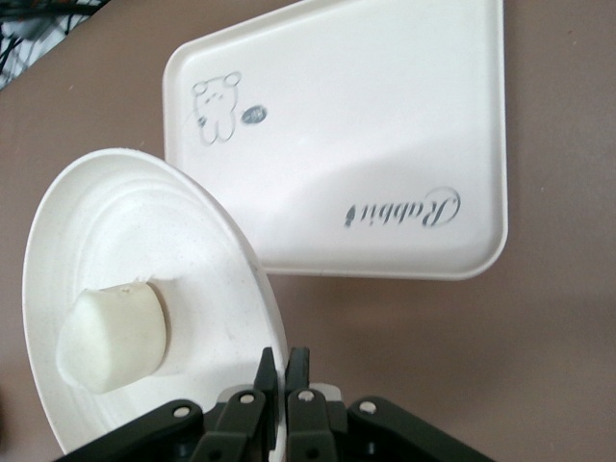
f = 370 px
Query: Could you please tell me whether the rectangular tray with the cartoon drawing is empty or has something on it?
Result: It is empty
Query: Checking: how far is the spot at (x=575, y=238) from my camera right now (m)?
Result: From the lens, the spot at (x=575, y=238) is about 0.229 m away.
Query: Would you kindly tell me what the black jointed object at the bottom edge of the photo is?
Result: It is a gripper with black fingers.
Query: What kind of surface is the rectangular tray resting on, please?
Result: A plain brown surface
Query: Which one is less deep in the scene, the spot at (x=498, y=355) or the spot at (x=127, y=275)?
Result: Between the spot at (x=498, y=355) and the spot at (x=127, y=275), the one that comes first in depth is the spot at (x=127, y=275).
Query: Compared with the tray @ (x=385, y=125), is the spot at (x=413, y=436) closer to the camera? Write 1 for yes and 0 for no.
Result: 1
